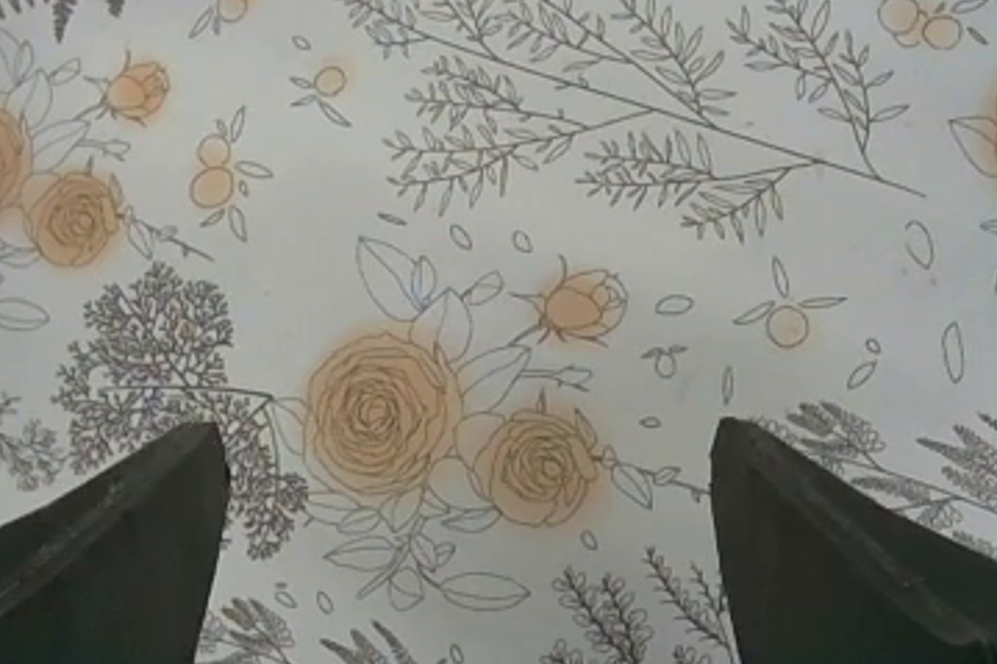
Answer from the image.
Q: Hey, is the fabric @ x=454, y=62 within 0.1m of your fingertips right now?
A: nope
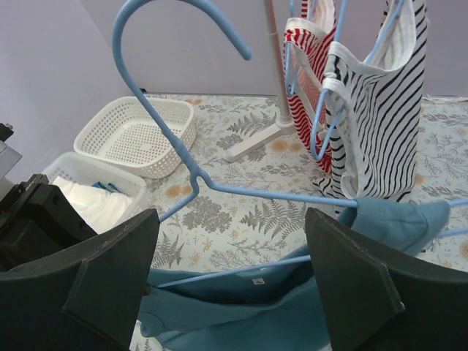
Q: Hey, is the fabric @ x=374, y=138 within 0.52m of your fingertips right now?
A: yep
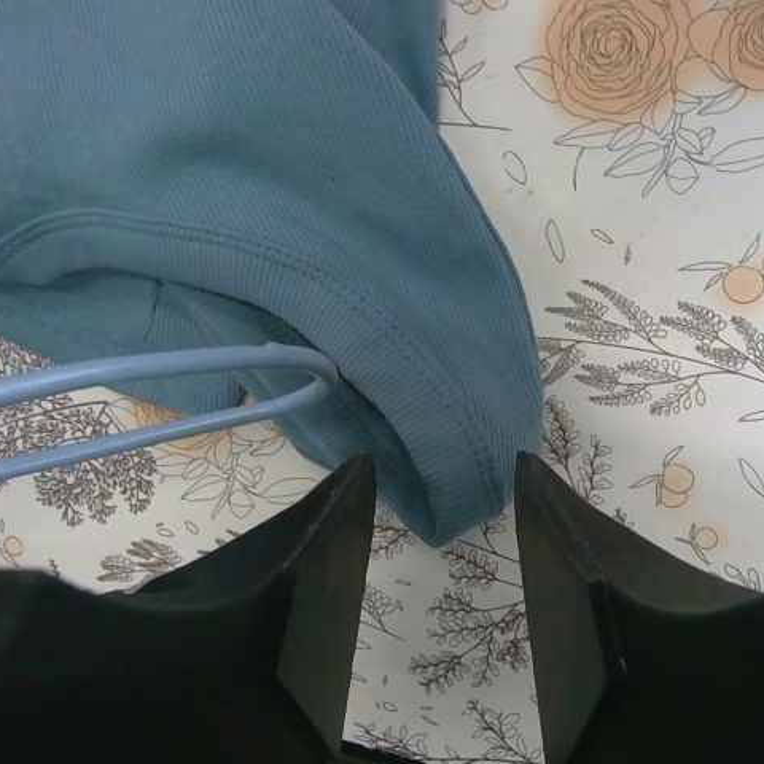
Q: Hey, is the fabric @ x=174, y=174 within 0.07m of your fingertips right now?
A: nope
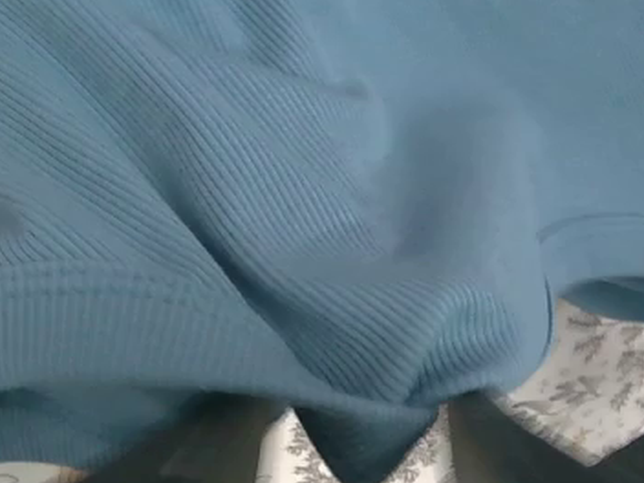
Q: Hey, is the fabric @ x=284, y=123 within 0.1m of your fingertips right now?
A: yep
